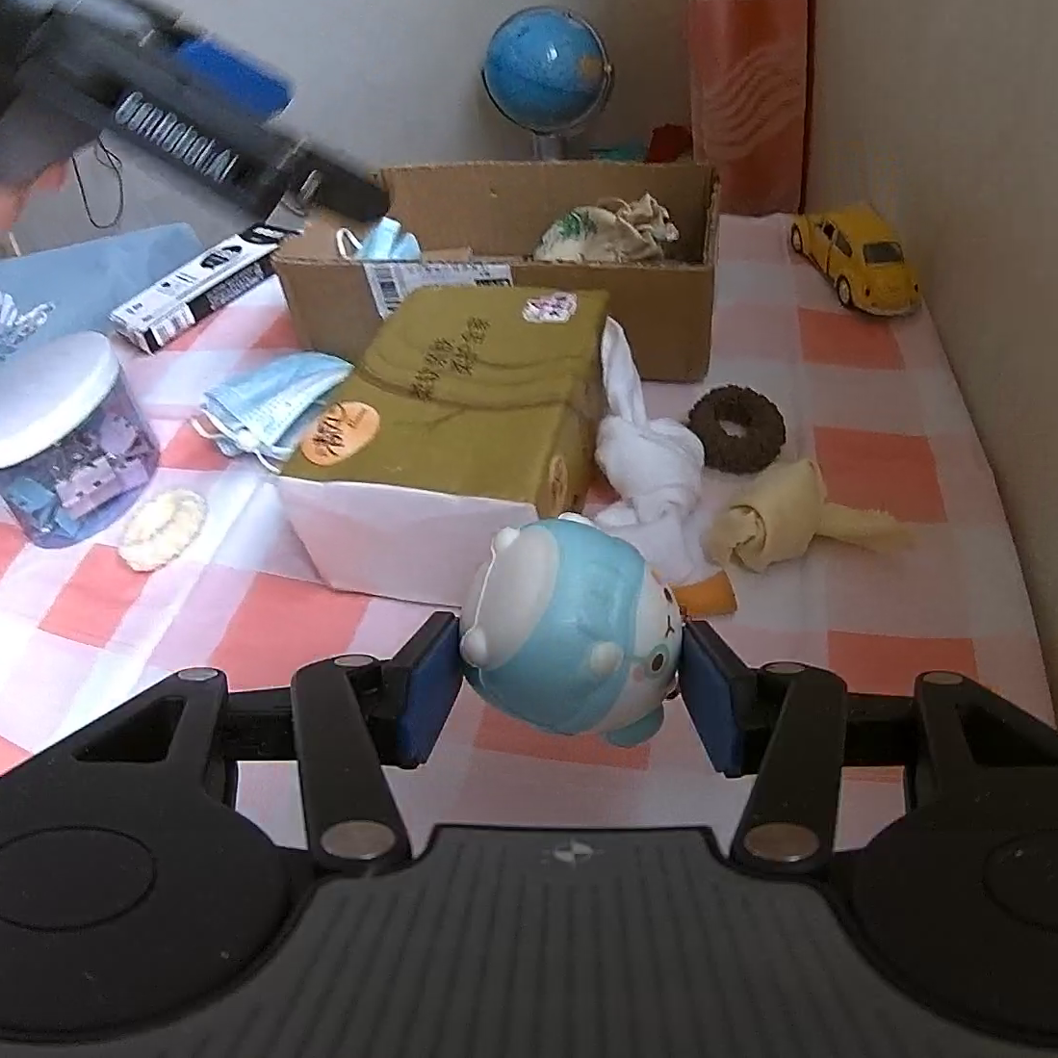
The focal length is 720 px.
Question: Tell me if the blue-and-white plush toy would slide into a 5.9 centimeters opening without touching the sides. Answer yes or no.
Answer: Yes.

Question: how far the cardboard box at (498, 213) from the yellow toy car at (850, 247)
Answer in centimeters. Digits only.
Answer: 21.9

